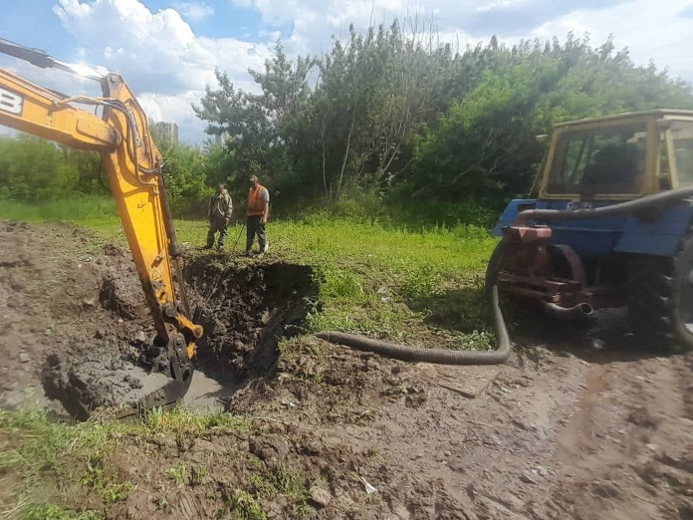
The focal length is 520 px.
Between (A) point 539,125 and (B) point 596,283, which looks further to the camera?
(A) point 539,125

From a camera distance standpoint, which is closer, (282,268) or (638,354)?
(638,354)

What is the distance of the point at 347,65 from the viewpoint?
17.2 meters

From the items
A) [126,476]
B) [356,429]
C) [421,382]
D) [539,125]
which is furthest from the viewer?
[539,125]

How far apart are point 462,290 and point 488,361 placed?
238 centimetres

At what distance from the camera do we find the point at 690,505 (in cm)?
308

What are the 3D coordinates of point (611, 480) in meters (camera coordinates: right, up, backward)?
(1.68, -1.40, -3.33)

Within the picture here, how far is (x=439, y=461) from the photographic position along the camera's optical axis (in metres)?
3.43

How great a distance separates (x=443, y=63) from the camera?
19.2 meters

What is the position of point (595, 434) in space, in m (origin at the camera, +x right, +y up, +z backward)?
(1.86, -1.30, -3.91)

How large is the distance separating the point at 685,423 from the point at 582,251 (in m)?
2.17

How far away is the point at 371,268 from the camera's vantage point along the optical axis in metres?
8.23

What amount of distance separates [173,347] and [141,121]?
217 centimetres

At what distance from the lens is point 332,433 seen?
3612 millimetres

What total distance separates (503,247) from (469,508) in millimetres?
3202

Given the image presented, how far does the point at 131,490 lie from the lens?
9.21ft

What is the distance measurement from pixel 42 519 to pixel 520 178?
16151 mm

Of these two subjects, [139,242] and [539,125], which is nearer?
[139,242]

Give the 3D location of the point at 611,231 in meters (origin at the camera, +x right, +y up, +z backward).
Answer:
(2.82, 0.30, -5.49)

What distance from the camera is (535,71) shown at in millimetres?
16225

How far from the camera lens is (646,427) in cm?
400

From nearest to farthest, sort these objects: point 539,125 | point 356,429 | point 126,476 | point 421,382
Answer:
1. point 126,476
2. point 356,429
3. point 421,382
4. point 539,125

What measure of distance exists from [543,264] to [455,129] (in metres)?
11.6
